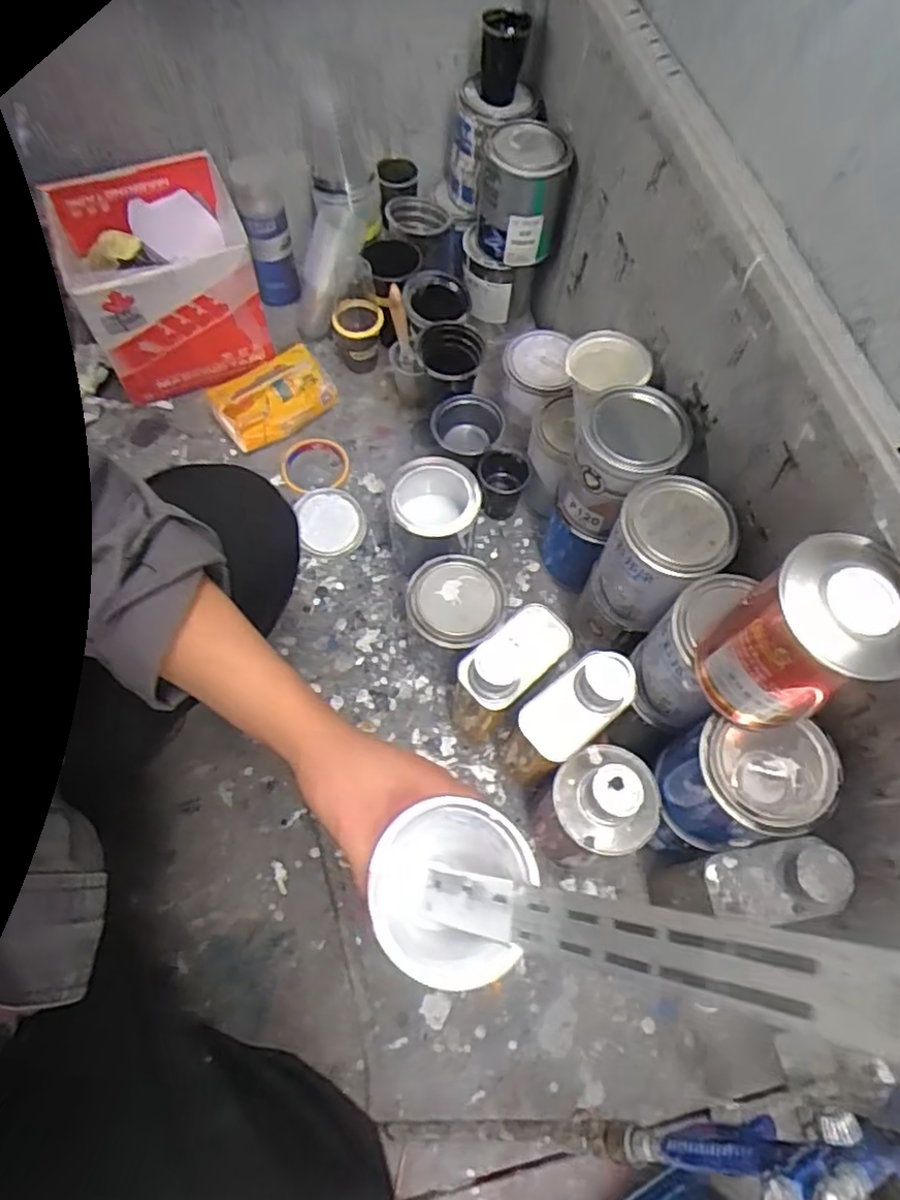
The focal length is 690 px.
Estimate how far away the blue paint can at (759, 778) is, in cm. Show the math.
Endpoints: (655, 778), (842, 778)
Real size ~ 16.4 cm
Apparent size = 842 - 655 = 187 px
Distance = focal length * real size / apparent size = 690 * 16.4 / 187 = 60.5 cm
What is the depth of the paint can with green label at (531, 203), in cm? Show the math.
Endpoints: (536, 120), (503, 265)
Real size ~ 19.7 cm
Apparent size = sqrt((536 - 503)**2 + (265 - 120)**2) = 149 px
Distance = focal length * real size / apparent size = 690 * 19.7 / 149 = 91.2 cm
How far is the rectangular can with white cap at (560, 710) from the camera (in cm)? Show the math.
Endpoints: (502, 768), (632, 664)
Real size ~ 17.2 cm
Apparent size = sqrt((632 - 502)**2 + (768 - 664)**2) = 166 px
Distance = focal length * real size / apparent size = 690 * 17.2 / 166 = 71.5 cm
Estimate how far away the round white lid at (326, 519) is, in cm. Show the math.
Endpoints: (297, 522), (366, 522)
Real size ~ 9.3 cm
Apparent size = 366 - 297 = 69 px
Distance = focal length * real size / apparent size = 690 * 9.3 / 69 = 93.0 cm
